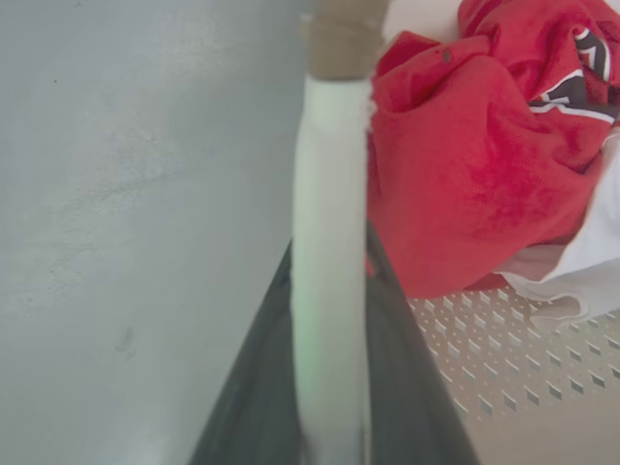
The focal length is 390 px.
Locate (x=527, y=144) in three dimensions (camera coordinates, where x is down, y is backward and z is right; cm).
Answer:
(-4.1, -16.9, 10.1)

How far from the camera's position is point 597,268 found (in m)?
0.203

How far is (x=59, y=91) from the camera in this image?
0.719 feet

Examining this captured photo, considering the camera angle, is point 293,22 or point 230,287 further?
point 230,287

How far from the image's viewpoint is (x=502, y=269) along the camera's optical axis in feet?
0.710

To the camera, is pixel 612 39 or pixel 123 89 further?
pixel 123 89

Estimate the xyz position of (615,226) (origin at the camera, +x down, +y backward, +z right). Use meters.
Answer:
(-0.002, -0.189, 0.162)

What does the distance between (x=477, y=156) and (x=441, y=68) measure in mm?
44

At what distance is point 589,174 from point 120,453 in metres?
0.350

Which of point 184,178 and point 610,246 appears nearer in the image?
point 610,246

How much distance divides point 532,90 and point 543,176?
0.141 feet

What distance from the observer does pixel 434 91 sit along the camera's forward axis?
0.559ft

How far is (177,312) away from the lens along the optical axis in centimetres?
26.8

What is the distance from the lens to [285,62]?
211mm

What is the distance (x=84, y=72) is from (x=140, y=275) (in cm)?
12.3

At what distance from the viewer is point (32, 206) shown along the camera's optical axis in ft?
0.772

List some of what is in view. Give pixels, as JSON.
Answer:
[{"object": "white side handle", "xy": [329, 184]}]

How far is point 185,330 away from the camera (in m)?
0.275
